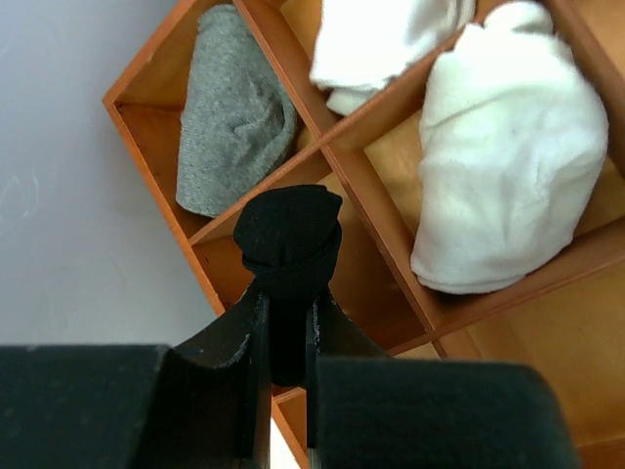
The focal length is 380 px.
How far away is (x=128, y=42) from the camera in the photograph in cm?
22.3

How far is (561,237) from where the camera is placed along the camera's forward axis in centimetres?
13.5

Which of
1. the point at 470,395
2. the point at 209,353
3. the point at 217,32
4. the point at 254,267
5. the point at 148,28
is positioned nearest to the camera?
the point at 470,395

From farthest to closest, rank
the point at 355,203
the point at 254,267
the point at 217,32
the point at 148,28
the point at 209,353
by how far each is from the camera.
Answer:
1. the point at 148,28
2. the point at 217,32
3. the point at 355,203
4. the point at 254,267
5. the point at 209,353

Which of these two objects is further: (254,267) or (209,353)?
(254,267)

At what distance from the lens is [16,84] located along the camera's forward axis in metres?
0.171

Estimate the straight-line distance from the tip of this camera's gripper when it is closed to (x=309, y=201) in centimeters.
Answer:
5.1

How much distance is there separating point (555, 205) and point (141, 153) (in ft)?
0.590

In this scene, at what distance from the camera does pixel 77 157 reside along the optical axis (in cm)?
19.5

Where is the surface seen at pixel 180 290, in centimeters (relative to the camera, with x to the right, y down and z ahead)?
(-8.7, 3.6, 25.3)

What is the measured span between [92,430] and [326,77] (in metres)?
0.135

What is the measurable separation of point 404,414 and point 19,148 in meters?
0.207

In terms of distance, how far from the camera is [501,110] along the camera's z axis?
11.9 cm

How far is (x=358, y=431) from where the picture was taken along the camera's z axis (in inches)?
1.18

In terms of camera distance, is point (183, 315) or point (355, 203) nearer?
point (355, 203)

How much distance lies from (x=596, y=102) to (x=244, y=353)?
12.2 centimetres

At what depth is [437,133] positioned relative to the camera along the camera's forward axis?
0.138m

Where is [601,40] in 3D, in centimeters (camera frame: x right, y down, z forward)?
(10.7, -7.2, 13.9)

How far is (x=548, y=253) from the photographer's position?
0.136m

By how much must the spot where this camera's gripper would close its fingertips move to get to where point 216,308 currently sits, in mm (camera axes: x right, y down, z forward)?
(-39, 16, 33)

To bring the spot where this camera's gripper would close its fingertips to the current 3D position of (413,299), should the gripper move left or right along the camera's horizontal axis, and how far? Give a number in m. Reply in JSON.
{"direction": "right", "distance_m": 0.044}

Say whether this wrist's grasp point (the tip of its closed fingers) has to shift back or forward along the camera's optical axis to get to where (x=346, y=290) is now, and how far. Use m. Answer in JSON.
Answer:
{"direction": "forward", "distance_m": 0.050}

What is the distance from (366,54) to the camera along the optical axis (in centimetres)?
13.2

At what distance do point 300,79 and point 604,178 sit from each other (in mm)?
125

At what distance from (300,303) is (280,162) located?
99 mm

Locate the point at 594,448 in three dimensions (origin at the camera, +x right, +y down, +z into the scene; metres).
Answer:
(0.121, 0.090, 0.161)

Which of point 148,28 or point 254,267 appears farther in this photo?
point 148,28
